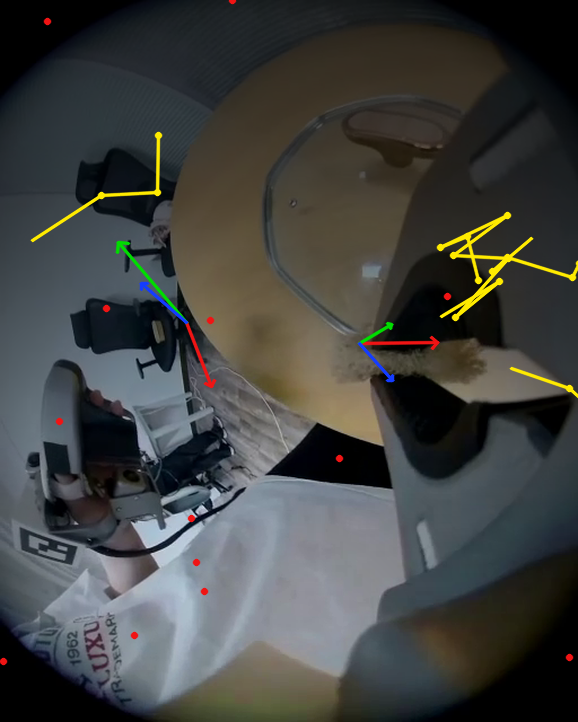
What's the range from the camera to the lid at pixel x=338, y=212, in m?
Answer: 0.14 m
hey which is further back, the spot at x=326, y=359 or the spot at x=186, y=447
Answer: The spot at x=186, y=447
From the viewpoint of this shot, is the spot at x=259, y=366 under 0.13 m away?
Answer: No
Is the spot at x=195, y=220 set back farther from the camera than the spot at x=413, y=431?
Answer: Yes
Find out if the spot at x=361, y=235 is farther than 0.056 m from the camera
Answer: Yes
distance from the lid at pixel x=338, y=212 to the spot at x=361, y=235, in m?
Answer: 0.04 m
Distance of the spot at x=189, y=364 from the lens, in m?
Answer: 1.92 m
